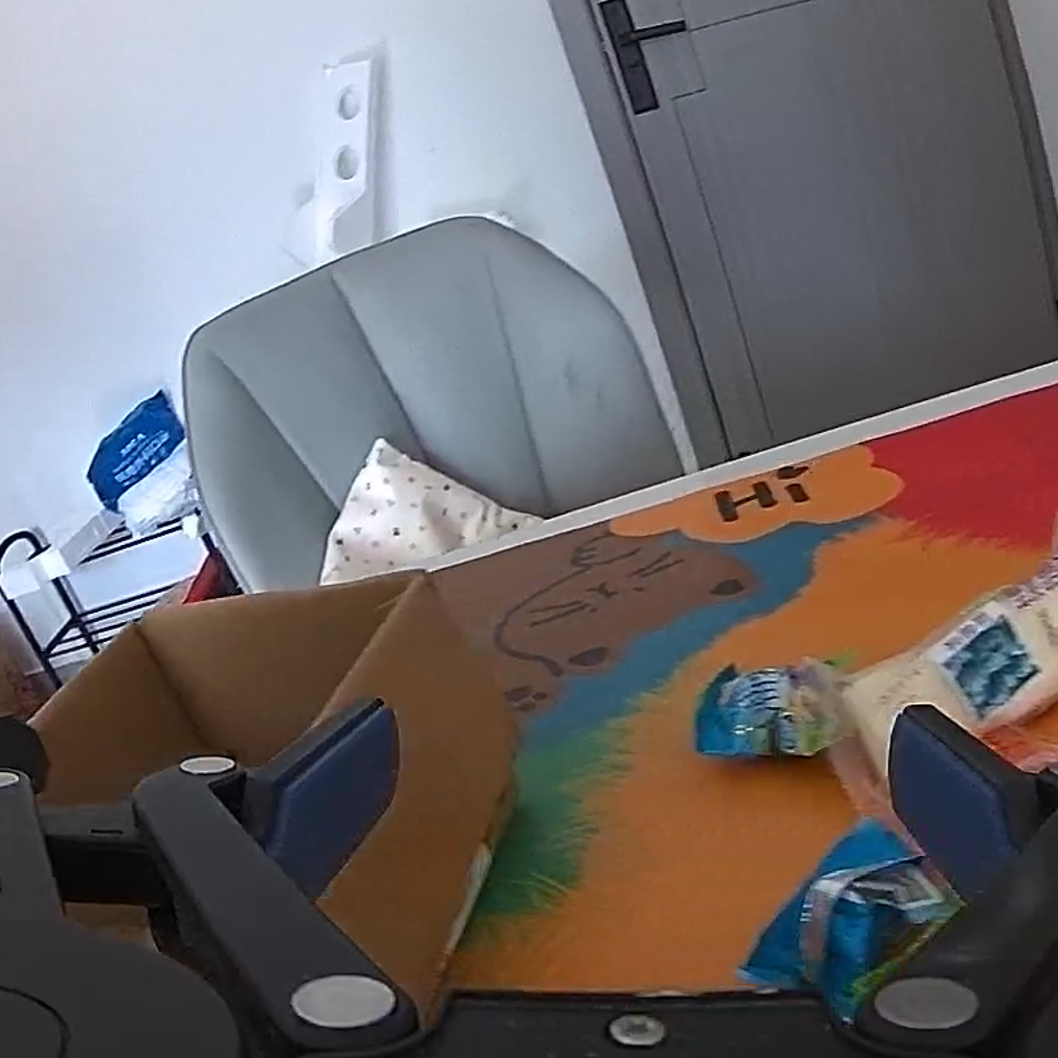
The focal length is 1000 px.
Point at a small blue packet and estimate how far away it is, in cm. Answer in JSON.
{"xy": [767, 714], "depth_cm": 32.9}
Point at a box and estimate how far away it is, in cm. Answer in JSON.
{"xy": [235, 678], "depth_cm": 36.4}
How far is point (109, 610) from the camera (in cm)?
213.5
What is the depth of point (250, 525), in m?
0.835
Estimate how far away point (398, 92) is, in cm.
176.9
